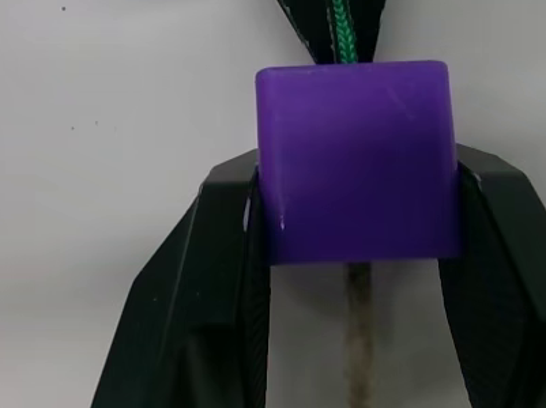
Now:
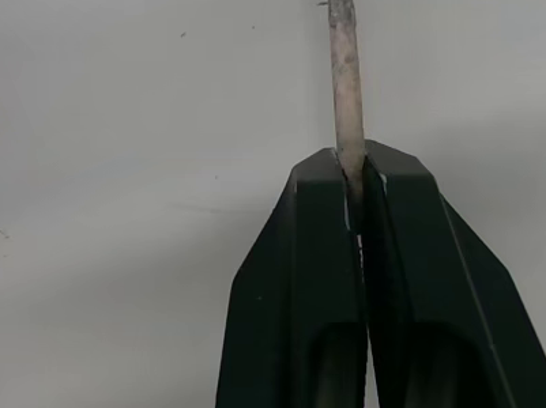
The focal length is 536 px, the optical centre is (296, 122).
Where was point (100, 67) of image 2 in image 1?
[112, 196]
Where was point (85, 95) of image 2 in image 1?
[93, 232]
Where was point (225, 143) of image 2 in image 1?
hidden
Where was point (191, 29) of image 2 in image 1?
[224, 151]
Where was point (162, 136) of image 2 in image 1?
hidden
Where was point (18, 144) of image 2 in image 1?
[13, 291]
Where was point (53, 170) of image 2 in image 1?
[53, 327]
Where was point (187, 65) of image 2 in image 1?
hidden
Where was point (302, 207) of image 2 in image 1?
on the gripper
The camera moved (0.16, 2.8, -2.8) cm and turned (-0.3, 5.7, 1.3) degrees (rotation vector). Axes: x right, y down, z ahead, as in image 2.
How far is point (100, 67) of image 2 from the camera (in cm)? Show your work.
Match in image 1: (112, 196)
Lens distortion: small
Corrected for the turn = (112, 196) rotated by (0.3, -5.7, -1.3) degrees = (52, 201)
Disparity in y = 201 - 67 = 134 px
Pixels from centre = 201 - 122 = 79 px
Depth = (focal length * move down - pixels from centre * move ahead) / disparity = (536 * 2.8 - 79 * (-2.8)) / 134 = (1500.8 - (-221.2)) / 134 = 1722 / 134 = 12.9 cm
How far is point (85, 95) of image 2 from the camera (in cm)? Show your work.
Match in image 1: (93, 232)
Lens distortion: small
Corrected for the turn = (93, 232) rotated by (0.3, -5.7, -1.3) degrees = (32, 239)
Disparity in y = 239 - 95 = 144 px
Pixels from centre = 239 - 122 = 117 px
Depth = (focal length * move down - pixels from centre * move ahead) / disparity = (536 * 2.8 - 117 * (-2.8)) / 144 = (1500.8 - (-327.6)) / 144 = 1828.4 / 144 = 12.7 cm
